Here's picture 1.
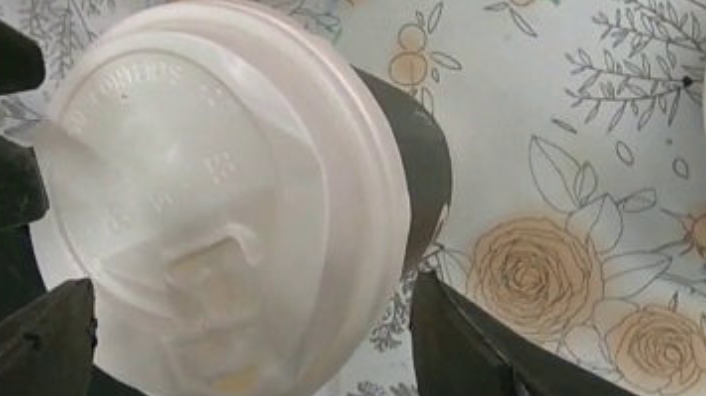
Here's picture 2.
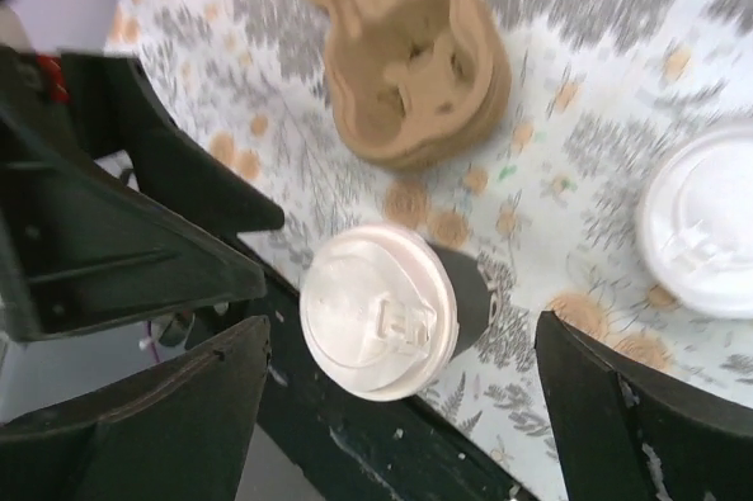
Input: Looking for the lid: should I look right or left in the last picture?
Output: Right.
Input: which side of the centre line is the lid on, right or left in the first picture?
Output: Left.
